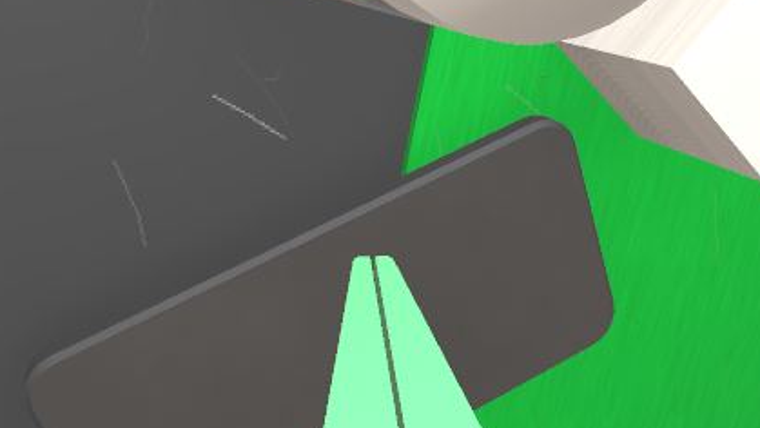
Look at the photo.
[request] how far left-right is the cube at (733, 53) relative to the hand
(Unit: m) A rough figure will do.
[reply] 0.08 m right.
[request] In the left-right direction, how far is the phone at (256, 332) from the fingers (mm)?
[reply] 25 mm left.
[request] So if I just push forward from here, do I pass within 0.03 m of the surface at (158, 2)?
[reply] No.
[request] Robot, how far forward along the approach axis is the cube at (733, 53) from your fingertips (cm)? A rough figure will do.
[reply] Approx. 3 cm.
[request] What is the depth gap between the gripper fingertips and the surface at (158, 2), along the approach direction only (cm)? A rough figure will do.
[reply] Approx. 5 cm.
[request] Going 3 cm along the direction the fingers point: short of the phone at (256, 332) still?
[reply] No.
